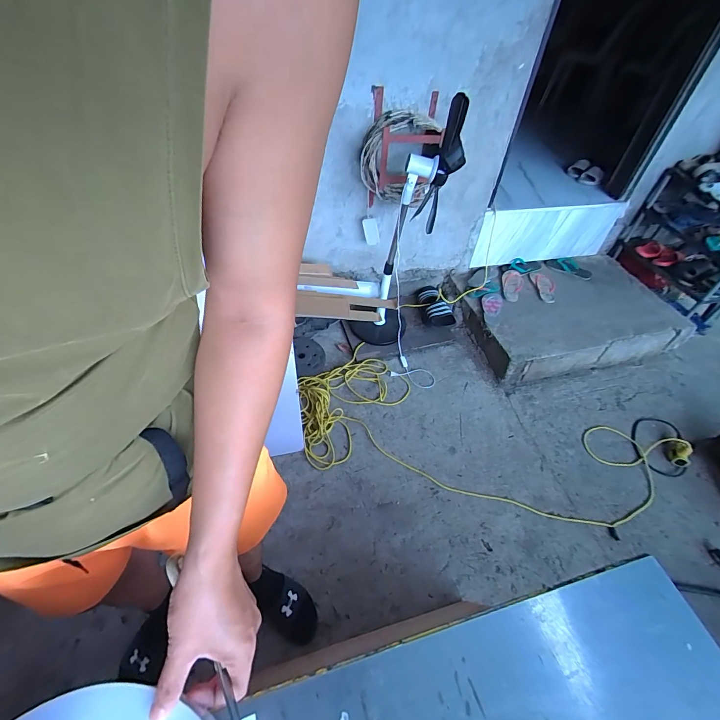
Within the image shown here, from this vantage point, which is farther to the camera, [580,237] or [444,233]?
[580,237]

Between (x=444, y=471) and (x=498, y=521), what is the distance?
0.244 m

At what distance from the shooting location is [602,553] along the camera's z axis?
49.47 inches

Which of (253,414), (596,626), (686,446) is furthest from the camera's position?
(686,446)

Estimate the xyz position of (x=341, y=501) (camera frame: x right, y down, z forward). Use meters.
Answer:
(-0.066, 0.499, 1.267)

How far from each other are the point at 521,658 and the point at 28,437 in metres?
0.526

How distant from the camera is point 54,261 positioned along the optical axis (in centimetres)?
15.9

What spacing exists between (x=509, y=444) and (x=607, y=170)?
4.923ft

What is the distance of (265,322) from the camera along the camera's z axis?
0.326 metres

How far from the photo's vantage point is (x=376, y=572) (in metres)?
1.133

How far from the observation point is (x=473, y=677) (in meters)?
0.395

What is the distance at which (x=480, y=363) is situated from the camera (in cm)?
172.2

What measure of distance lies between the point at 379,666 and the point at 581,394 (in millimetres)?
1720

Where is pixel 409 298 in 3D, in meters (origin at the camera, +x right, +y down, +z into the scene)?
(0.267, -0.334, 1.956)

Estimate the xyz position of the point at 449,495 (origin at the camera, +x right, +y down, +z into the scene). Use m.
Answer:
(0.326, 0.494, 1.308)

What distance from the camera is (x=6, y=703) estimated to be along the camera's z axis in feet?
2.793

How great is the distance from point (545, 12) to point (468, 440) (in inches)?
59.23

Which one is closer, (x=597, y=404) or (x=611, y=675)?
(x=611, y=675)

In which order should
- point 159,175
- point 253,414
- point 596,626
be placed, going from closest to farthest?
1. point 159,175
2. point 253,414
3. point 596,626

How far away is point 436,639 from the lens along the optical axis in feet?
1.354

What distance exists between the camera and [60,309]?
177 mm

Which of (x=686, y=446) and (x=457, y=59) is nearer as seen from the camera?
(x=457, y=59)

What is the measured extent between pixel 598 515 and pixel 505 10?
174.2cm
